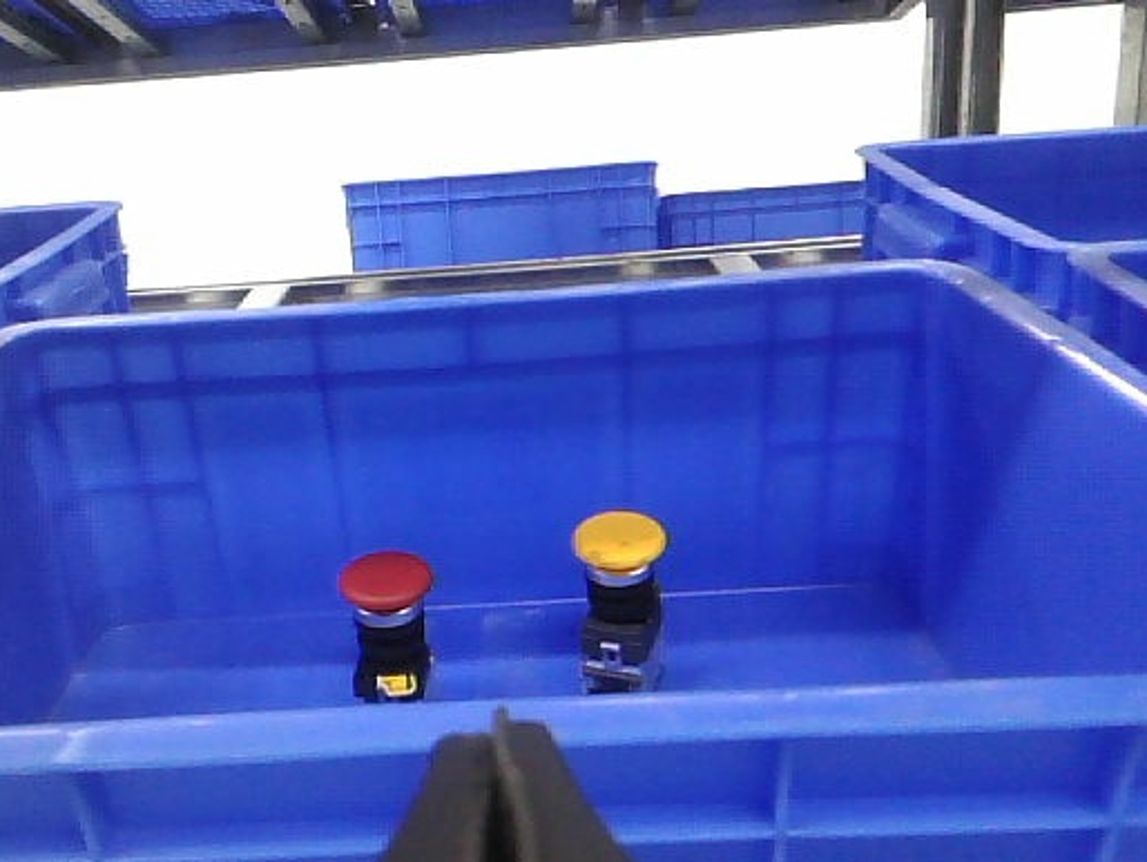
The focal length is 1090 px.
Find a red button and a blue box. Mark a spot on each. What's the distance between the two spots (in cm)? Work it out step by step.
Red button: pixel (384, 581), depth ≈ 43.4 cm
Blue box: pixel (369, 798), depth ≈ 21.4 cm
Offset across the image ≈ 3.3 cm
Depth offset = 43.4 - 21.4 = 22.0 cm
Distance = √(offset across the image² + depth offset²) = √(3.3² + 22.0²) = 22.2 cm
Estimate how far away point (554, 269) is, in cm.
110.9
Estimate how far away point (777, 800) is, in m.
0.212
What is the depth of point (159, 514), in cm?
52.7
